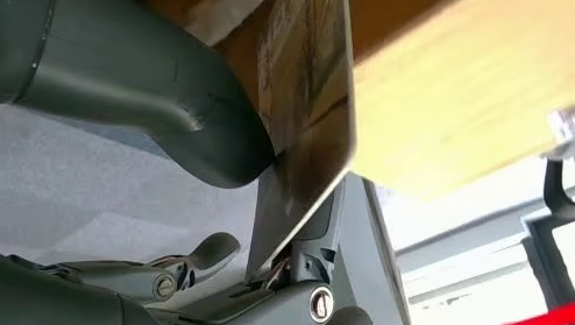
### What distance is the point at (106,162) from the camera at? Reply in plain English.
The point at (106,162) is at a depth of 184 cm.

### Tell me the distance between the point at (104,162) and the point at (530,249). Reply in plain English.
The distance from the point at (104,162) to the point at (530,249) is 291 cm.

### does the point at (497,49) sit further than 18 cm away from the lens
yes

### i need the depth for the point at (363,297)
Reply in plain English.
Measured from the camera, the point at (363,297) is 127 cm away.

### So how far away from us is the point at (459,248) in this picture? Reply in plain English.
The camera sees the point at (459,248) at a depth of 350 cm.

